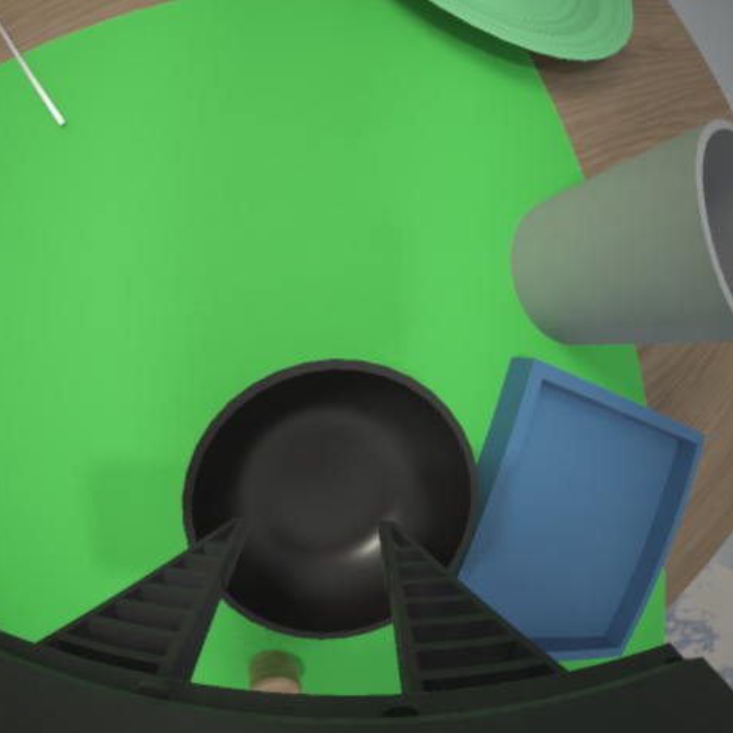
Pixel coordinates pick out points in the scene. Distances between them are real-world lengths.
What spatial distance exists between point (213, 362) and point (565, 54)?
8.08 inches

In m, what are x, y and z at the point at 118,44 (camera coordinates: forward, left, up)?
(0.136, 0.102, 0.131)

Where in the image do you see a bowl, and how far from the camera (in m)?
(329, 491), 0.160 m

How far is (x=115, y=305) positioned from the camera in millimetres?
143

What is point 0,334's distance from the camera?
0.431ft

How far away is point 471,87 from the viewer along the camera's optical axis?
175 millimetres

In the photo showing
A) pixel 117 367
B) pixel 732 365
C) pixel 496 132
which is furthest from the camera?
pixel 732 365

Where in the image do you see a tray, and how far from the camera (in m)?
(574,510), 0.190 m

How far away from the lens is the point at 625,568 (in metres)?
0.202

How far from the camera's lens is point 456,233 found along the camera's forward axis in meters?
0.174

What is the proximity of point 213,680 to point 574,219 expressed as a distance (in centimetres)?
22.7

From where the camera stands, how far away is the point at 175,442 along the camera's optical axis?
0.492 ft

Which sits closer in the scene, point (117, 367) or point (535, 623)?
point (117, 367)

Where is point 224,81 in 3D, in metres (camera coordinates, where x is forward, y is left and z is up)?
(0.148, 0.056, 0.111)

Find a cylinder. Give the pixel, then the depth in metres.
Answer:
[274, 674], 0.144 metres

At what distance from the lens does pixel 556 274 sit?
0.500ft

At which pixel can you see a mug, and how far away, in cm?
(659, 249), 10.5 cm

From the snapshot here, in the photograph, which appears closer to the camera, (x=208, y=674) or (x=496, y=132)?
(x=208, y=674)

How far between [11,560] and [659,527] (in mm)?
304

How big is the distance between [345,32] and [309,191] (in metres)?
0.079

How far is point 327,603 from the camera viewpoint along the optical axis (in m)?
0.147
